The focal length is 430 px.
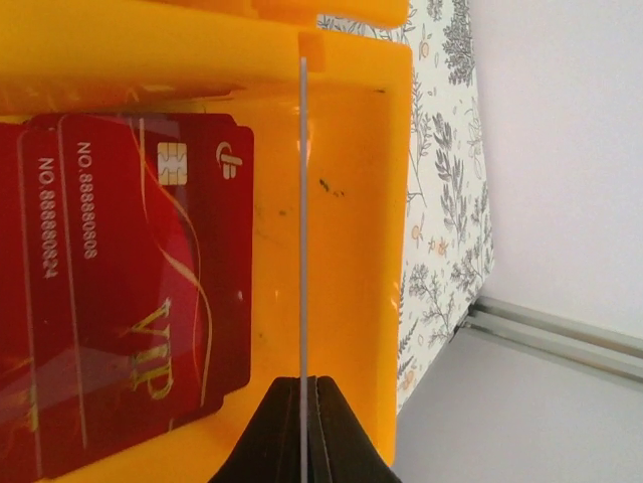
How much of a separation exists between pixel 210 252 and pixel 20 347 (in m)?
0.05

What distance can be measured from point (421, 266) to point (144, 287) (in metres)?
0.21

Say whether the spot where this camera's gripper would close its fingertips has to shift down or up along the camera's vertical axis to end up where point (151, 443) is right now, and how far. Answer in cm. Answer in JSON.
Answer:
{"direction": "down", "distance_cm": 2.4}

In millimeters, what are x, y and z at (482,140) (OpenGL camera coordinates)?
(121, 76, -330)

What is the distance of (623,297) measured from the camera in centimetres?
33.9

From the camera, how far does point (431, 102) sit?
0.858 ft

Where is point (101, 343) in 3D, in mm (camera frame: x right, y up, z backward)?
(-56, -26, -106)

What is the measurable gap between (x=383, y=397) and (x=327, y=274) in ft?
0.13

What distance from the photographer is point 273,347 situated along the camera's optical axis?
0.14 metres

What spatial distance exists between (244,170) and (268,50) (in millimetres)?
60

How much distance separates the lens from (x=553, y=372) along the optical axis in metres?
0.37

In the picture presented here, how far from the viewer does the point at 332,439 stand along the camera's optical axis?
64mm

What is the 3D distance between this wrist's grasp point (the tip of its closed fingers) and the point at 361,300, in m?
0.03

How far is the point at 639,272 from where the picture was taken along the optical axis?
12.52 inches

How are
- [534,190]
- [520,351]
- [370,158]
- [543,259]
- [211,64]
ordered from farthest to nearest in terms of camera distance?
1. [520,351]
2. [543,259]
3. [534,190]
4. [370,158]
5. [211,64]

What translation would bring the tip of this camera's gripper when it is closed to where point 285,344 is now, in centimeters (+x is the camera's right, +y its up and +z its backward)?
(-0.9, 0.2, -4.1)

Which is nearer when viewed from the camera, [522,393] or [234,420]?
[234,420]

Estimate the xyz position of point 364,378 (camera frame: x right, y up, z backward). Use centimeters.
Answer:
(1.2, -3.8, -12.1)

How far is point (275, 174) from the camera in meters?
0.12

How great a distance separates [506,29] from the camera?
0.28m

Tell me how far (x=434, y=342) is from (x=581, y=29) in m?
0.22

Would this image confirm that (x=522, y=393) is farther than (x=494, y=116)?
Yes

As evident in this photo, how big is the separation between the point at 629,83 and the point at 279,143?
23.6 cm

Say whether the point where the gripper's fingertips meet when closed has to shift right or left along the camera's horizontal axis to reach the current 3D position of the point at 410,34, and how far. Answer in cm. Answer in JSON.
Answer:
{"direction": "right", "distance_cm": 5.0}

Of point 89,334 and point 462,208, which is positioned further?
point 462,208

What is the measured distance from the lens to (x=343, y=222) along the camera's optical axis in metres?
0.11

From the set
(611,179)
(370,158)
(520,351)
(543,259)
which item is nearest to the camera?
(370,158)
